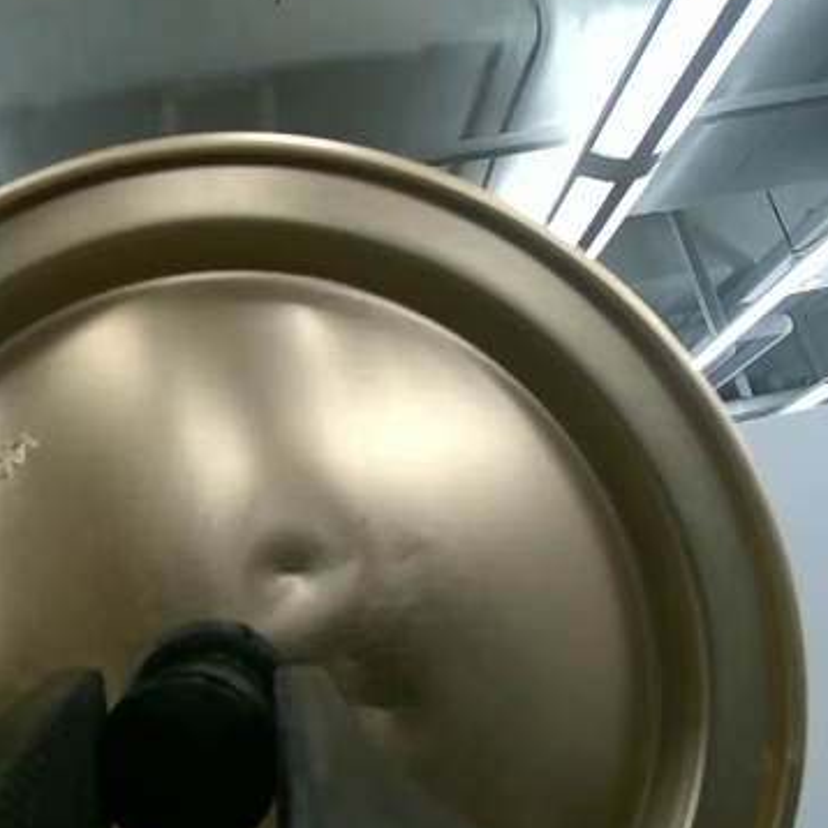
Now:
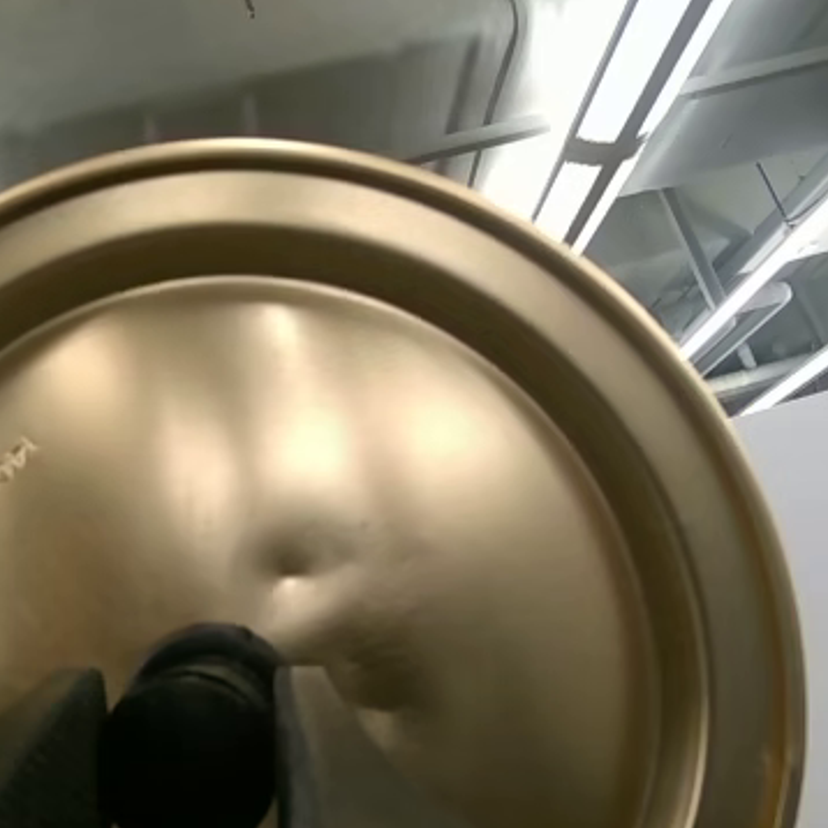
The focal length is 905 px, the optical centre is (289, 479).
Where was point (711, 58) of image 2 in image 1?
[730, 83]
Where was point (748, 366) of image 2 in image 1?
[743, 396]
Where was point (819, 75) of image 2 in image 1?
out of view
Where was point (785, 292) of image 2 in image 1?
[786, 324]
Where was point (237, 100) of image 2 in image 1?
[256, 90]
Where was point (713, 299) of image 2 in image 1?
[715, 325]
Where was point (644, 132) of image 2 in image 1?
[658, 152]
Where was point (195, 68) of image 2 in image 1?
[215, 54]
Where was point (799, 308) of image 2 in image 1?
[798, 342]
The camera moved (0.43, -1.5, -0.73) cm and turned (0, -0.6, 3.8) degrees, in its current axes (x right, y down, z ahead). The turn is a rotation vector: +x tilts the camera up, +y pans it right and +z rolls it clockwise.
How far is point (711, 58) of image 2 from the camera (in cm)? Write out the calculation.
Same point in image 1: (730, 83)
Lens distortion: small
Without the rotation = (730, 83) rotated by (0, 0.6, -3.8) degrees = (714, 52)
Shift in y = 52 - 58 = -6 px, too small to triangulate
Depth ≈ 237.7 cm
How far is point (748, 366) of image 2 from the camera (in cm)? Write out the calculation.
Same point in image 1: (743, 396)
Lens distortion: small
Without the rotation = (743, 396) rotated by (0, 0.6, -3.8) degrees = (748, 365)
Shift in y = 365 - 366 = -1 px, too small to triangulate
Depth ≈ 487.4 cm
